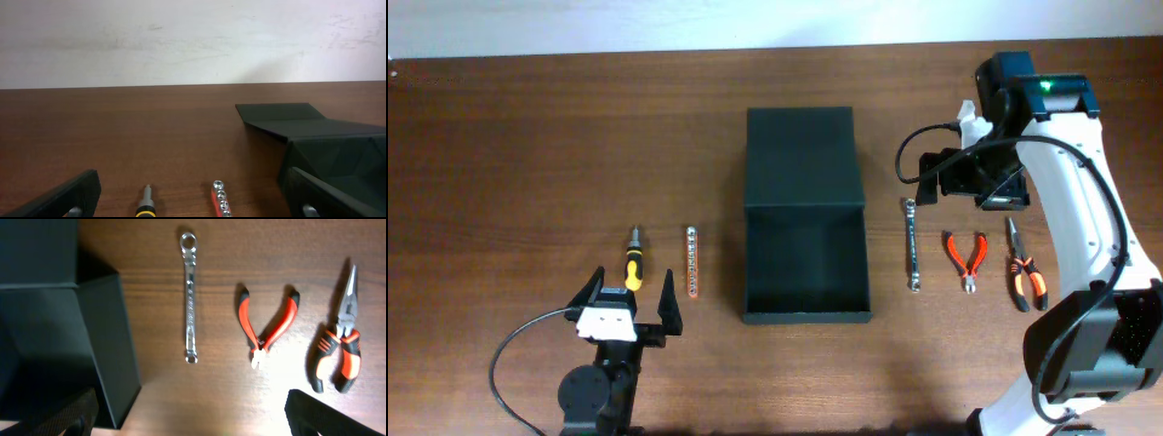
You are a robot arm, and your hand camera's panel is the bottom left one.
What's the left-right and up-down distance between where the gripper is pointing and the wrench at (190, 297)? No need to be exact.
The move is 2 mm to the left and 4 mm up.
How far forward is the wrench at (190, 297), measured from the fingertips along where the gripper points? No need to be exact.
163 mm from the fingertips.
